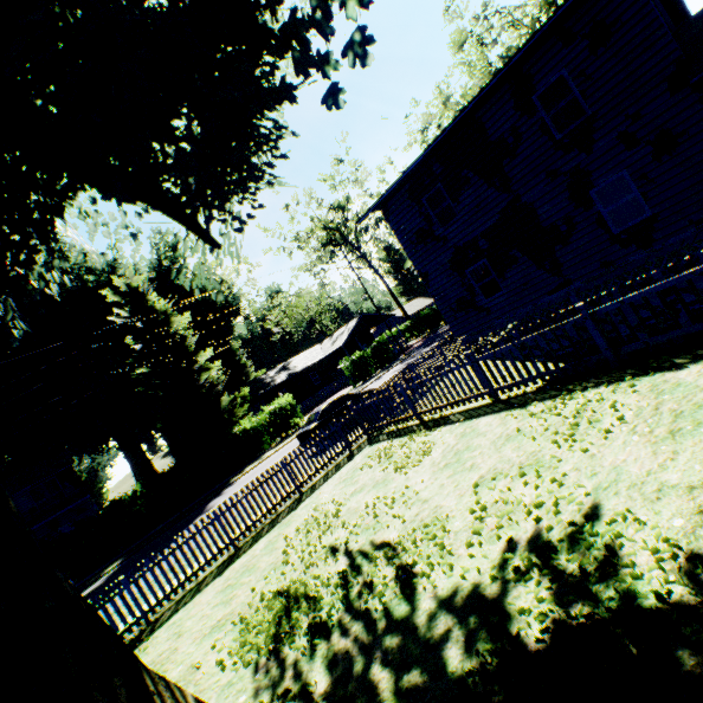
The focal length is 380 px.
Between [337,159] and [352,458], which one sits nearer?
[352,458]

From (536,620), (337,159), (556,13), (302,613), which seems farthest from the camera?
(337,159)

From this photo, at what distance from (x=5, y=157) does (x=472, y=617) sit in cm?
1235

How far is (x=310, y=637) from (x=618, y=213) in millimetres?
23475

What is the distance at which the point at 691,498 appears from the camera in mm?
3902

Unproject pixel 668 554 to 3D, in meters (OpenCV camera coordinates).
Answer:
(2.90, 1.86, 3.48)

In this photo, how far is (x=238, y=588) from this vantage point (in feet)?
26.3

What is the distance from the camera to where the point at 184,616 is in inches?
326

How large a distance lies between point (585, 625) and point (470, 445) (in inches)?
200

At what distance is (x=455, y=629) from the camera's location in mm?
4000

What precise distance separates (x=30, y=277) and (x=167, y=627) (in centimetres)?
870

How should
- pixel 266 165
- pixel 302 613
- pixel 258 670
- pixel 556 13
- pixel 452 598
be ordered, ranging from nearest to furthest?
pixel 452 598 → pixel 258 670 → pixel 302 613 → pixel 266 165 → pixel 556 13

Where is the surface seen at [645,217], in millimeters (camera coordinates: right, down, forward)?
(8825, -4027, 11532)

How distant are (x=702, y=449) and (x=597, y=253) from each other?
10177mm

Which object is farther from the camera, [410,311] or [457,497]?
[410,311]

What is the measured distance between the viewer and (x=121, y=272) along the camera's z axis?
41145 millimetres

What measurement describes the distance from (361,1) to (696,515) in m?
9.87

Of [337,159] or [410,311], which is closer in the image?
[337,159]

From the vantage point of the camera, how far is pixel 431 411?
11.9 metres

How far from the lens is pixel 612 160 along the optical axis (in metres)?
11.5

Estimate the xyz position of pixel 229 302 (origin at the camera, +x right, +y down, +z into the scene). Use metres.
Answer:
(-17.95, -7.18, 55.38)

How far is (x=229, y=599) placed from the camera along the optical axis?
7797 mm

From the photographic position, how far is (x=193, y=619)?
784 cm
